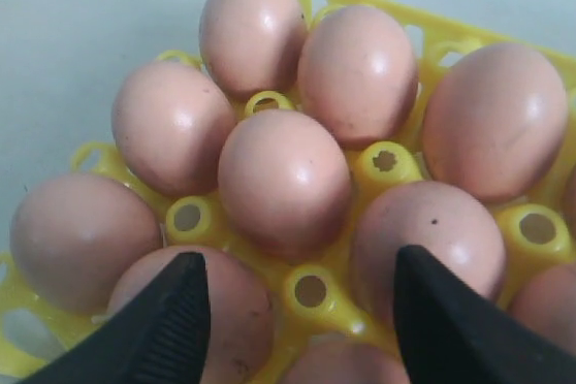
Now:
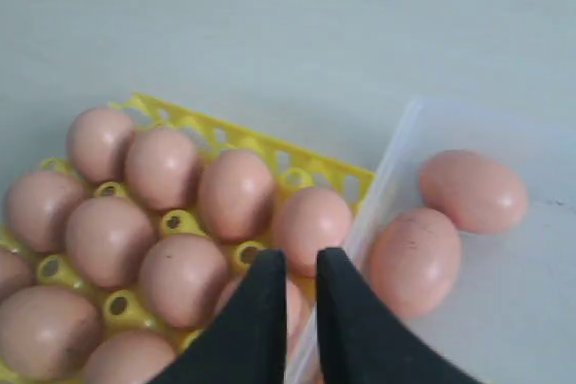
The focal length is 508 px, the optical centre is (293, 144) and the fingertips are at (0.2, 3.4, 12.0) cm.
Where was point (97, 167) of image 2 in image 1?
[250, 68]
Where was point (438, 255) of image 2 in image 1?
out of view
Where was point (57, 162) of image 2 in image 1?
[182, 58]
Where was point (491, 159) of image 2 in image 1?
out of view
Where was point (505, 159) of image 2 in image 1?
out of view
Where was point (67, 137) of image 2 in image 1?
[203, 17]
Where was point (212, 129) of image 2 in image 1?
[403, 24]
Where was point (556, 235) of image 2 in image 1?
out of view
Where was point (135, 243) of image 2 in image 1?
[332, 190]
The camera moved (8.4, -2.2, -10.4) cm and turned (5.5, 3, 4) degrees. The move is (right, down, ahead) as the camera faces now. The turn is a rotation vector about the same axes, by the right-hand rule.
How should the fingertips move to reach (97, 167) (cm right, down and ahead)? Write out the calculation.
Same point in image 1: (250, 68)
Lens distortion: small
Corrected for the turn = (250, 68) rotated by (-5.5, -3, -4) degrees = (220, 121)
Disparity in x = 220 - 97 = 123 px
Pixels from centre = 220 - 293 = -73 px
Depth = (focal length · move right - pixels from centre · move ahead) / disparity = (508 · 8.4 - (-73) · (-10.4)) / 123 = (4267.2 - 759.2) / 123 = 3508 / 123 = 28.5 cm
Right of the camera = (x - centre x) · depth / focal length = (97 - 293) · 28.5 / 508 = -11.0 cm
Down from the camera = (y - centre y) · depth / focal length = (167 - 144) · 28.5 / 508 = 1.3 cm
From the fingertips = (right, down, depth) - fingertips = (-11.0, 1.3, 28.5) - (0.2, 3.4, 12.0) = (-11.2, -2.1, 16.5) cm
Between the fingers? no
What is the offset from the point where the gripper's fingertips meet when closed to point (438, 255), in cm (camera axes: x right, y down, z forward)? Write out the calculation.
Same point in image 1: out of view, so can't triangulate
Depth ≈ 24.4 cm
Right of the camera = (x - centre x) · depth / focal length = (438 - 293) · 24.4 / 508 = 7.0 cm
Down from the camera = (y - centre y) · depth / focal length = (255 - 144) · 24.4 / 508 = 5.3 cm
From the fingertips = (right, down, depth) - fingertips = (7.0, 5.3, 24.4) - (0.2, 3.4, 12.0) = (6.8, 1.9, 12.4) cm
Between the fingers? no
